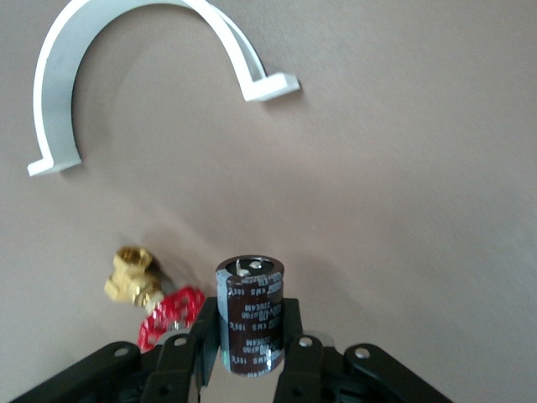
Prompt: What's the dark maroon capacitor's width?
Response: I'd estimate 2.7cm.

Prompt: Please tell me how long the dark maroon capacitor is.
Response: Around 5.2cm long.

